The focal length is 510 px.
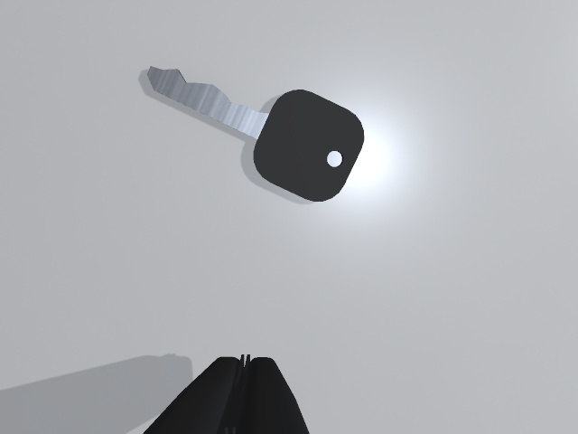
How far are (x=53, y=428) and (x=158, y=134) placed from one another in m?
0.083

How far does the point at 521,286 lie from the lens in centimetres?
13.2

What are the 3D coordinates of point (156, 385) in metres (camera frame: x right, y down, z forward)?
(-0.035, 0.044, 0.135)

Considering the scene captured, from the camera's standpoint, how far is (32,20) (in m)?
0.124

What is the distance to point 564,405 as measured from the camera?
136 mm

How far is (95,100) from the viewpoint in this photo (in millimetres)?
126

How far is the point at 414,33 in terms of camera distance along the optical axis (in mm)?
125

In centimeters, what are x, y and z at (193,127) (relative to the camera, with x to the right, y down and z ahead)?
(-2.4, -2.2, 12.7)

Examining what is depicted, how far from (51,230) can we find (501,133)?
4.57 inches

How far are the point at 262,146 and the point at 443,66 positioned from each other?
0.049m

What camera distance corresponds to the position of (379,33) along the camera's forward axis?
12.5 cm

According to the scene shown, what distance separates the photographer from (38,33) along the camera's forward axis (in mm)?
124

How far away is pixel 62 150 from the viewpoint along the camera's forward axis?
0.127m

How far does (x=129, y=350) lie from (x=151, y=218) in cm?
3.5

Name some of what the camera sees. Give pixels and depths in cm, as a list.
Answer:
- key (281, 133): 12.4 cm
